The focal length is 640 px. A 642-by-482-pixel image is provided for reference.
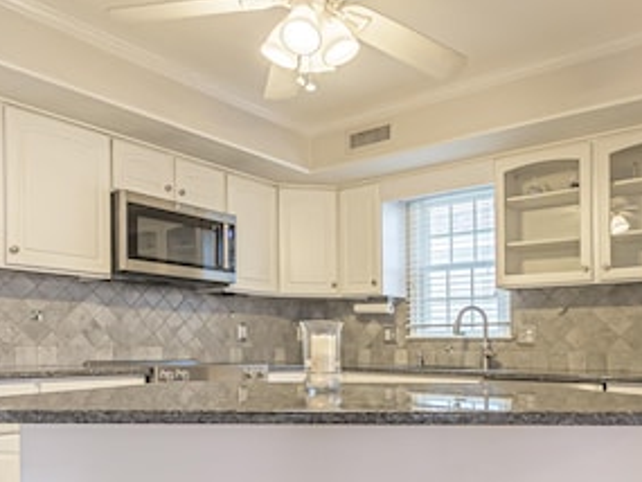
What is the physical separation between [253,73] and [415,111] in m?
0.95

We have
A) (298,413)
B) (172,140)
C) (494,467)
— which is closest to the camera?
(298,413)

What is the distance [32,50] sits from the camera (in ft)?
9.88

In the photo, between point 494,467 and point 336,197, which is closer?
point 494,467

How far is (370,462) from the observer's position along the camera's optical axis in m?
1.58

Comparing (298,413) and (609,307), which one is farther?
(609,307)

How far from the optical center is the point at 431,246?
4328mm

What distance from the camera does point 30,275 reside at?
3.47 metres

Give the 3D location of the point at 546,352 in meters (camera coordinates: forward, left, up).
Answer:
(3.65, -1.34, -0.66)

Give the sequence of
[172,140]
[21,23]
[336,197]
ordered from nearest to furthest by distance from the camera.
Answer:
[21,23]
[172,140]
[336,197]

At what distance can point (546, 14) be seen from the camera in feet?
9.52

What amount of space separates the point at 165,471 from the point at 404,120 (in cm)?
280

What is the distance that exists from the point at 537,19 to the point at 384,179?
1.61 m

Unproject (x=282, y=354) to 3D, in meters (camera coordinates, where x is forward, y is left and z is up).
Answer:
(4.72, 0.27, -0.85)

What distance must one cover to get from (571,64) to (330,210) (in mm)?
1883

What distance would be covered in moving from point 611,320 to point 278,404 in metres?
2.64

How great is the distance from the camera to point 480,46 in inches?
126

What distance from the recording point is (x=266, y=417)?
1257mm

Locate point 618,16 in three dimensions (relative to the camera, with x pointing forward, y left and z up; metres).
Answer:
(2.89, -1.32, 0.97)

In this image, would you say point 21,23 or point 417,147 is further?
point 417,147

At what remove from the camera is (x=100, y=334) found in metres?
3.69

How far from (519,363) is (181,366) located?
1.96 m

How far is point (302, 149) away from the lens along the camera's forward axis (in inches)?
173
